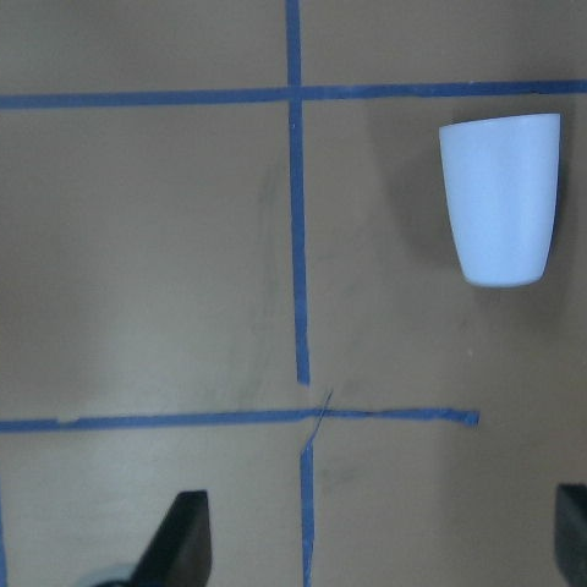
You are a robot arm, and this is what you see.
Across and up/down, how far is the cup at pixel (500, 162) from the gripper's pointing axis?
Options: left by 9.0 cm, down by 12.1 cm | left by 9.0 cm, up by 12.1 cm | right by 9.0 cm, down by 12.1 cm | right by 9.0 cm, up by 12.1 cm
right by 9.0 cm, up by 12.1 cm

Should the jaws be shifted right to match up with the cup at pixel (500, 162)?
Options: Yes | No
Yes

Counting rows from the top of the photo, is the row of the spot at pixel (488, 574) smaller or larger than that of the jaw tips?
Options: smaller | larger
larger

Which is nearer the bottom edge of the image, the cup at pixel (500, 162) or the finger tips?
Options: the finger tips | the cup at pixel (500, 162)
the finger tips

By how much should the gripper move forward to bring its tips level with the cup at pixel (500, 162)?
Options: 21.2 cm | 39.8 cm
21.2 cm

